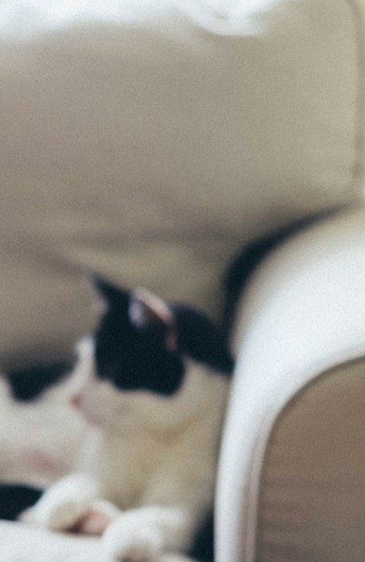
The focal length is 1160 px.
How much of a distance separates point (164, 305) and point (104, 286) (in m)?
0.07

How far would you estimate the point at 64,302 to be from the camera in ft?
4.46

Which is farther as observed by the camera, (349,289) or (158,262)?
(158,262)

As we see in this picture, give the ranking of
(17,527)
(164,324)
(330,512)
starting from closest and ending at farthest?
(330,512)
(17,527)
(164,324)

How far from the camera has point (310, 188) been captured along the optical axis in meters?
1.39

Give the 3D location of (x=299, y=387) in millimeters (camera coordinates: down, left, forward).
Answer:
(79, -87, 865)

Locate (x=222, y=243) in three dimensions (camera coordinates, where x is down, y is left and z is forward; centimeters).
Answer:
(-4, -5, 140)

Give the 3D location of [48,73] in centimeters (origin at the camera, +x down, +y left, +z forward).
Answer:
(-24, 16, 138)

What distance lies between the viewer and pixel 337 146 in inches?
55.7

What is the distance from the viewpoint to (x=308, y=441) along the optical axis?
2.83 ft

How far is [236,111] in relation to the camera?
1.39 metres

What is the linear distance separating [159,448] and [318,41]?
534 mm

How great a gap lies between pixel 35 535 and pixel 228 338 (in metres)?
0.43

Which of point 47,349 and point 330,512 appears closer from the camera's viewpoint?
point 330,512

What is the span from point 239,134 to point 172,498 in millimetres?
469

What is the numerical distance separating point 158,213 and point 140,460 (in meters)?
0.31

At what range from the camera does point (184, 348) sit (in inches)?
49.3

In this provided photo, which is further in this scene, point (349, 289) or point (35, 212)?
point (35, 212)

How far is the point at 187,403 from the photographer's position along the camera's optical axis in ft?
4.09

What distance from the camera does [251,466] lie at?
2.90 feet

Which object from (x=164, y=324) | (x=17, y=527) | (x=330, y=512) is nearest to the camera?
(x=330, y=512)

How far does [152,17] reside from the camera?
4.69ft

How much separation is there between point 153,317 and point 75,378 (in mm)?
124
